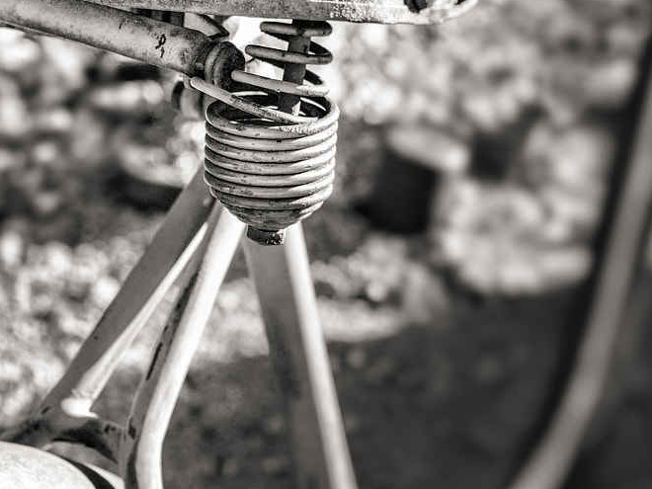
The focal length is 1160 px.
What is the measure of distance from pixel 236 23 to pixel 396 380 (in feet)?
4.99

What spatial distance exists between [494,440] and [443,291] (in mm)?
338

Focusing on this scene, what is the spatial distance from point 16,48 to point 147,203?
1.41 feet

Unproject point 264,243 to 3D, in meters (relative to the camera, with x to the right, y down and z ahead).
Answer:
(-0.06, 0.00, 1.06)

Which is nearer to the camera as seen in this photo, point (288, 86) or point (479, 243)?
point (288, 86)

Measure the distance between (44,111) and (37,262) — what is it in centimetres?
33

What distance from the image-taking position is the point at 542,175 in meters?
2.88

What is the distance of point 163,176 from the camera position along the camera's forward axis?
7.82 ft

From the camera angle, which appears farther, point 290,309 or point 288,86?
point 290,309

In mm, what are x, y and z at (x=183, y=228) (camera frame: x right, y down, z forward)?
(-148, -16, 1195)

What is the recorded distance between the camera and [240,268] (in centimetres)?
231

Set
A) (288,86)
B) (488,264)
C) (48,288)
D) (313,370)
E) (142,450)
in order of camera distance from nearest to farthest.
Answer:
1. (288,86)
2. (142,450)
3. (313,370)
4. (48,288)
5. (488,264)

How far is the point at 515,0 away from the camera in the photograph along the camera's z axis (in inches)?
116

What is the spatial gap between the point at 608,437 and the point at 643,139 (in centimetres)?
65

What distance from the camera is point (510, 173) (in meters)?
2.86

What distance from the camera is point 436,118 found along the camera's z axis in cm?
276

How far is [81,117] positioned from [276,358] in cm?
122

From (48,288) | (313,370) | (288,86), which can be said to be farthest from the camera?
(48,288)

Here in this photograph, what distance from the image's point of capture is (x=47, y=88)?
2415mm

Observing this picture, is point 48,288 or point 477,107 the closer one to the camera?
point 48,288

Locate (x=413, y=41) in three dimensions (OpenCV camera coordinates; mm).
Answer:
(204, -480, 2771)

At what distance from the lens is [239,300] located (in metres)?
2.33

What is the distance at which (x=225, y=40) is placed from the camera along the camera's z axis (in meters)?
0.99
